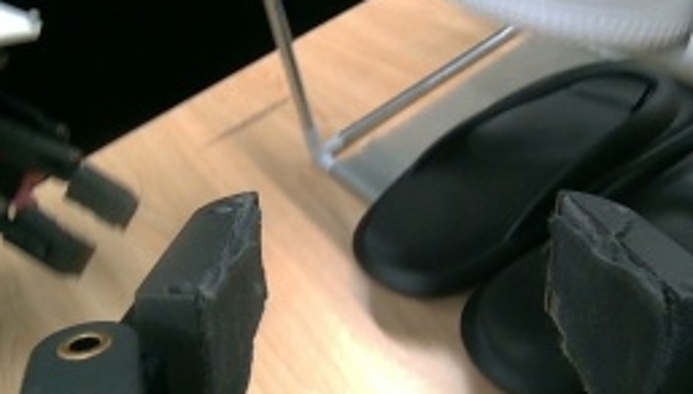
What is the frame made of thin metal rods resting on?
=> The metal frame is resting on a light wooden surface.
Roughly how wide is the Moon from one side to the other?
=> About 3,474 kilometres
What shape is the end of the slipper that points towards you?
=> The end of the slipper is rounded.
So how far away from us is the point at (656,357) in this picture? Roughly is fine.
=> 3 in
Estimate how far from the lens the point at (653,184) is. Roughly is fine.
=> 13 in
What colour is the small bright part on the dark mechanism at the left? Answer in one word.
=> Red
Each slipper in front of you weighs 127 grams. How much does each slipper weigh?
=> 127 grams
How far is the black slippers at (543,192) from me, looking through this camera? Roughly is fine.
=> 13 in
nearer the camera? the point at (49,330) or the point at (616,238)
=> the point at (616,238)
